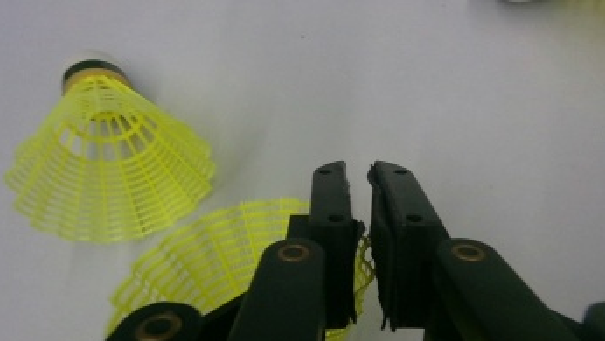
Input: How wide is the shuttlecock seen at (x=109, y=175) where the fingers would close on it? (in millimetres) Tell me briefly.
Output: The true width of the shuttlecock seen at (x=109, y=175) is 59 mm.
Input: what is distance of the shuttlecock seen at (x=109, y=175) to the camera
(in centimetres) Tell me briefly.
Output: Measured from the camera, the shuttlecock seen at (x=109, y=175) is 16.3 cm away.
